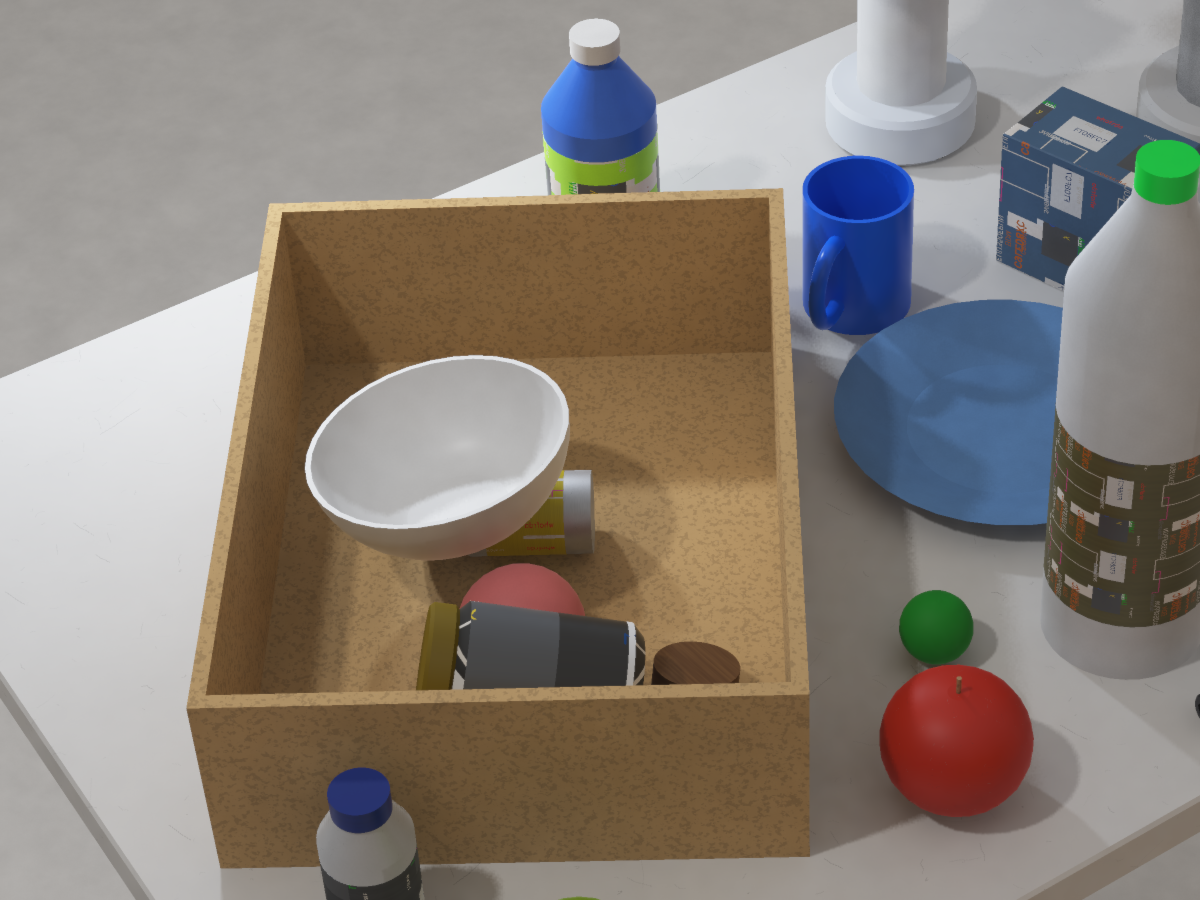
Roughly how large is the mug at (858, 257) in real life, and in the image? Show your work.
Actual span ~ 10.8 cm
Endpoints: (858, 156), (858, 334)
Apparent span = 334 - 156 = 178 px
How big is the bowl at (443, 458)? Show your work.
Actual span ~ 14.2 cm
Endpoints: (314, 496), (568, 423)
Apparent span = sqrt((568 - 314)**2 + (496 - 423)**2) = 264 px
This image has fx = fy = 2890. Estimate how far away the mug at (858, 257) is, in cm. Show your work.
Depth = focal length * actual span / apparent span = 2890 * 10.8 / 178 = 175.3 cm
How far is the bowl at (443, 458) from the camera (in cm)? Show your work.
Depth = focal length * actual span / apparent span = 2890 * 14.2 / 264 = 155.4 cm
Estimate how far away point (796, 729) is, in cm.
139.9
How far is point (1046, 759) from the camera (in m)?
1.50
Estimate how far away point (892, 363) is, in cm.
172.2
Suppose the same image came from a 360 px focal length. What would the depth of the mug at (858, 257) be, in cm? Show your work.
Depth = focal length * actual span / apparent span = 360 * 10.8 / 178 = 21.8 cm
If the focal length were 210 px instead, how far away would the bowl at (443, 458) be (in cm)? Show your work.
Depth = focal length * actual span / apparent span = 210 * 14.2 / 264 = 11.3 cm
